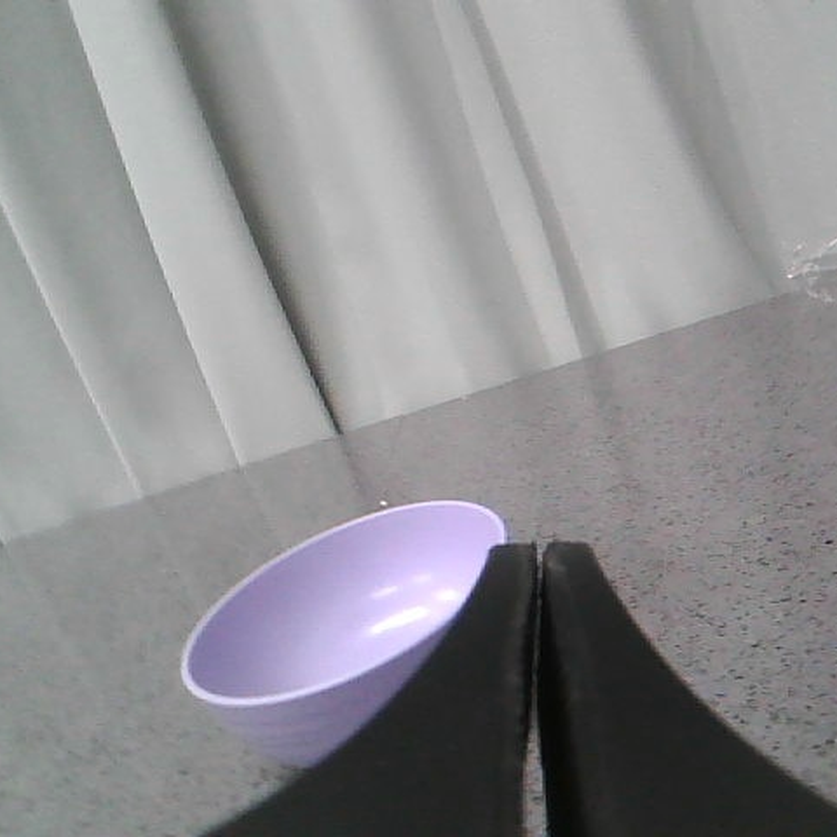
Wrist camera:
How much does the wrist need to advance for the fingertips to be even with the bowl @ (316, 640)? A rough figure will do. Use a full sentence.
Measured along the approach axis, the fingertips are short of the bowl @ (316, 640) by 22 centimeters.
which way in the cam pic up or down so the jaws face the bowl @ (316, 640)
Use a full sentence.
To line up on the bowl @ (316, 640), the camera view shows the gripper should go down.
how much left or right till im lined up with the bowl @ (316, 640)
A rough figure will do. Use a full sentence.
To line the gripper up with the bowl @ (316, 640), it needs to move 10 centimeters to the left.
